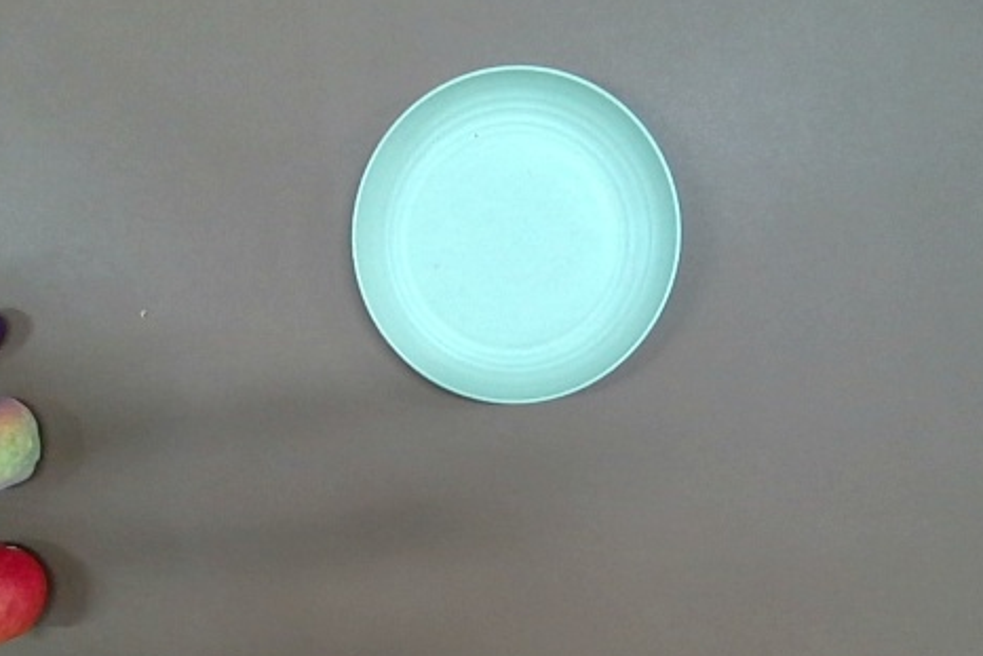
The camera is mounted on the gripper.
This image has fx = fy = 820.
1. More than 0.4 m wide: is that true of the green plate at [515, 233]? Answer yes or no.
No
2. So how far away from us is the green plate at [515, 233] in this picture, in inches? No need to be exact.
It's roughly 22 in from the lens.
